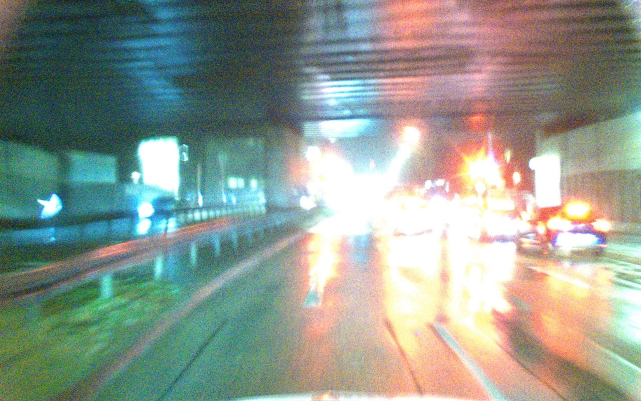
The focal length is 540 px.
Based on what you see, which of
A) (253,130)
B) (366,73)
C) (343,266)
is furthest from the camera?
(253,130)

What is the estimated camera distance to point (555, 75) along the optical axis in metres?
16.5

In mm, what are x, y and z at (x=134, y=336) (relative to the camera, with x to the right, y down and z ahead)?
(-1940, 1344, 5472)

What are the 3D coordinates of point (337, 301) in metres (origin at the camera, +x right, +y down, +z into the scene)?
(0.17, 1.52, 8.30)

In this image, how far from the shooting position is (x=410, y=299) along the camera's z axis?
8472mm

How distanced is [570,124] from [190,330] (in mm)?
27895

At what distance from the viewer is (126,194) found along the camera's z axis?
54104 mm

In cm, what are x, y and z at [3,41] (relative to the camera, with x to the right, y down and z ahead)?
(-249, -114, 415)

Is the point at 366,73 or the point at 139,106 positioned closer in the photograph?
the point at 366,73

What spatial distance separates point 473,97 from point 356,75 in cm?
614

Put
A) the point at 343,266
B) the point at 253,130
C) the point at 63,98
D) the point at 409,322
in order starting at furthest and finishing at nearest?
the point at 253,130 > the point at 63,98 > the point at 343,266 > the point at 409,322

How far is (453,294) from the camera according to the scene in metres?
9.32

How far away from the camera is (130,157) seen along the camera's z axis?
78.9m

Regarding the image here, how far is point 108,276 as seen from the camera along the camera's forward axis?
5979 mm

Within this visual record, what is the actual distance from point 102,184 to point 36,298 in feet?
158

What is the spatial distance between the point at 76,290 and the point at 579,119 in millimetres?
27176

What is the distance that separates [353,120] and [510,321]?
21.3 metres

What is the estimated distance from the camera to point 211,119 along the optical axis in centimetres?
2663

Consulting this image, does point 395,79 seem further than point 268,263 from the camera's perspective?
Yes

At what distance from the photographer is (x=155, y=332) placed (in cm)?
573

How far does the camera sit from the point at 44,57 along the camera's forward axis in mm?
14506

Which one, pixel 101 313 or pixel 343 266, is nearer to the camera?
pixel 101 313

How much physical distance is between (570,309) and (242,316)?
4.78 m
